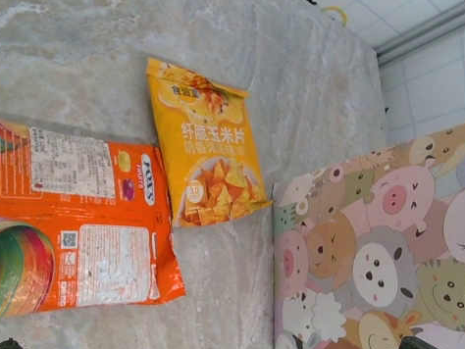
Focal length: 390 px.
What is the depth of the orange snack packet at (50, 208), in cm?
26.5
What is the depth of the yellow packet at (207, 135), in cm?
37.4
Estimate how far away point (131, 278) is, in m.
0.29
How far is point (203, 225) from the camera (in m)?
0.36
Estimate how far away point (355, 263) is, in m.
0.33
